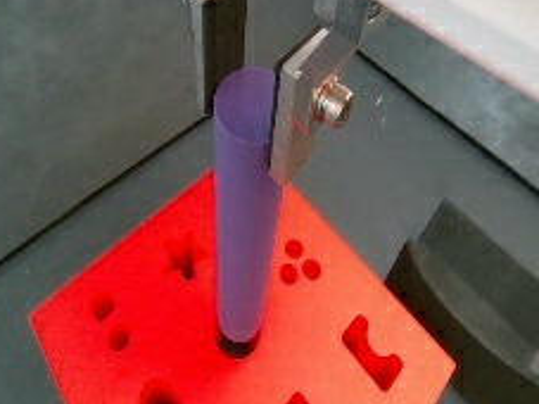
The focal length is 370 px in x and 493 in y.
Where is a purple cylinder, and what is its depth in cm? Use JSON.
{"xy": [248, 203], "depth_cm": 15.8}
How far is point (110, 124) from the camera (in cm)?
39.9
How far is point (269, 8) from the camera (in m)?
0.51
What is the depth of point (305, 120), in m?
0.12
